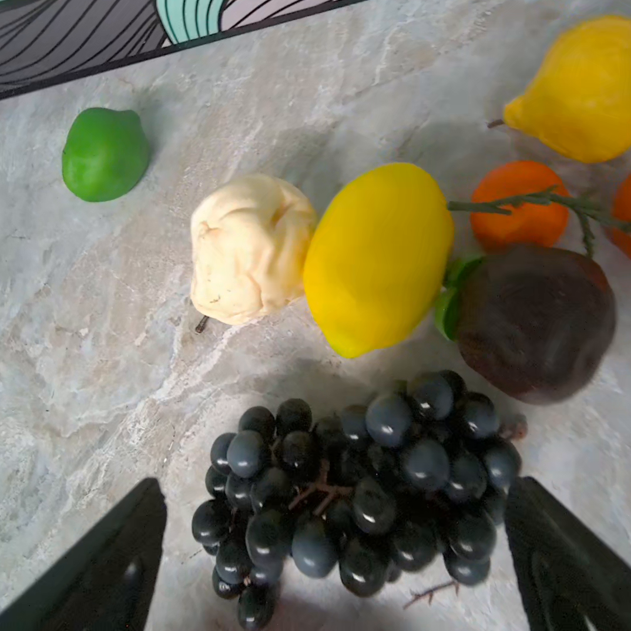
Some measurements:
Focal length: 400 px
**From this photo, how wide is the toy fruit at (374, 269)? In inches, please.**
2.4 inches.

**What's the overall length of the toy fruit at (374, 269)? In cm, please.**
8.6 centimeters.

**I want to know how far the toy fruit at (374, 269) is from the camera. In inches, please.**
6.8 inches.

